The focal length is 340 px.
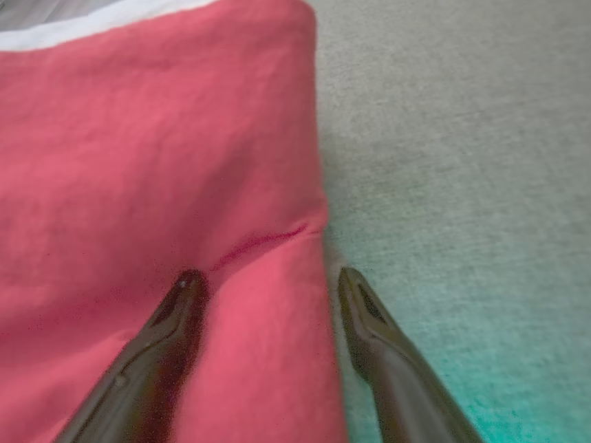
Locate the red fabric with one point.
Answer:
[65,184]

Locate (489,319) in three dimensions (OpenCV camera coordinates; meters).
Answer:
(0.048, 0.025, 0.086)

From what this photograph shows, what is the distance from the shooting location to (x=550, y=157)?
4.36 inches

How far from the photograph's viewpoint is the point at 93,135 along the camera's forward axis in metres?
0.085

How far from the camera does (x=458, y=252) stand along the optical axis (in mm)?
98

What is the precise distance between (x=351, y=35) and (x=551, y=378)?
0.165 m

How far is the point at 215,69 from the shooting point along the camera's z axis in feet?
0.280

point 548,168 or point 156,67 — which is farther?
point 548,168

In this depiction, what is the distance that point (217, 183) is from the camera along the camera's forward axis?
0.279 ft

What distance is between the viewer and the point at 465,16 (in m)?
0.168

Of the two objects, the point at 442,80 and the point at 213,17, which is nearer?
the point at 213,17

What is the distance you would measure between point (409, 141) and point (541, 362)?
0.256ft

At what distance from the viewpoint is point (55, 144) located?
85mm

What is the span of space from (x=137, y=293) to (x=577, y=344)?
0.110m

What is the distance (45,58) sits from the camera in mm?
91

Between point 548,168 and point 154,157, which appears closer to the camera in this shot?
point 154,157

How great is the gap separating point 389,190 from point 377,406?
2.61 inches

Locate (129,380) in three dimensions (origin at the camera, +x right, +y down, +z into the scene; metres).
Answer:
(-0.034, 0.033, 0.065)
